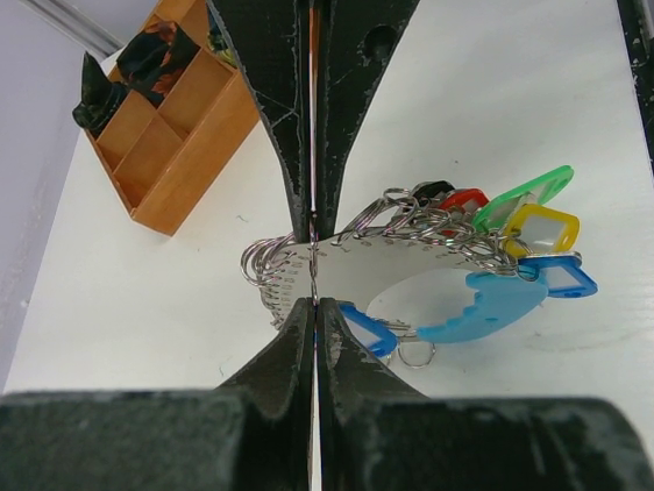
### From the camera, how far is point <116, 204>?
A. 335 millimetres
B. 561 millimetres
B

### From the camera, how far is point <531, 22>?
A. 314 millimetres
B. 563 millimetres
A

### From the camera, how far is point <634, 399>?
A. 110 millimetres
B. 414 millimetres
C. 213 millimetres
C

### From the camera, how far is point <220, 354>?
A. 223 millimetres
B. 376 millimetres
B

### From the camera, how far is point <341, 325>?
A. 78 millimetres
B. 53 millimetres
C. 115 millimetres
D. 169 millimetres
C

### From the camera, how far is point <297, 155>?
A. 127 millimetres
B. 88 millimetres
A

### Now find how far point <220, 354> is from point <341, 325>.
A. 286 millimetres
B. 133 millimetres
A

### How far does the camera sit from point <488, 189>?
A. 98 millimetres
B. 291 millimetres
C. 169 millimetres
B

